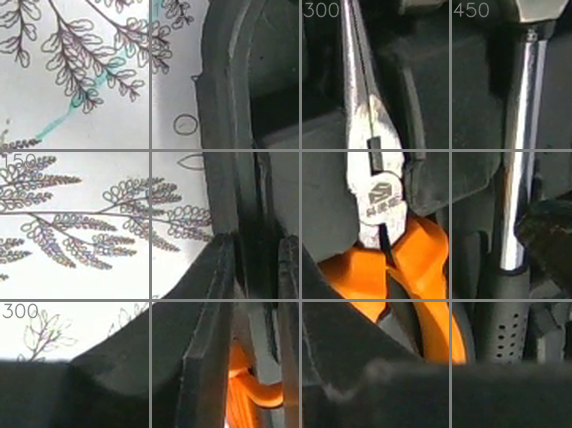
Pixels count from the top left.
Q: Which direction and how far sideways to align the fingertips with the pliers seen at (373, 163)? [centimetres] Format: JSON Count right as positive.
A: {"right_cm": 3.1}
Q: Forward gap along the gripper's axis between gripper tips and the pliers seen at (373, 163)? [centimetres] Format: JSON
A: {"answer_cm": 2.3}
